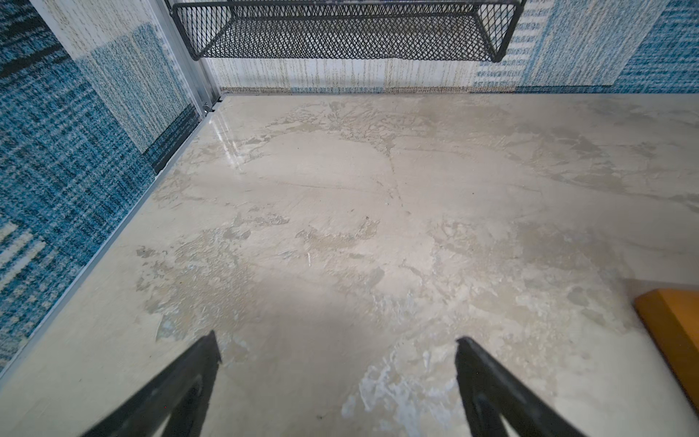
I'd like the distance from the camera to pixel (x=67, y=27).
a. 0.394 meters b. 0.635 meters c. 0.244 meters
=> c
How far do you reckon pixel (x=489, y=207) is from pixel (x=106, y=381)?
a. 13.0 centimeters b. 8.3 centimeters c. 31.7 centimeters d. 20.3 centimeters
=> c
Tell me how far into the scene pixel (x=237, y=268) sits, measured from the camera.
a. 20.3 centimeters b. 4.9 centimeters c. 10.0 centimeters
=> a
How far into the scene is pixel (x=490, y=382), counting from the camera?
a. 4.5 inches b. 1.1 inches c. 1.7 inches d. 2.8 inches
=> d
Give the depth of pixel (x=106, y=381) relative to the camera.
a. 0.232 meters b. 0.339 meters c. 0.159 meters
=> c
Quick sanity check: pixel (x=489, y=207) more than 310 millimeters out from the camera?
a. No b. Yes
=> a
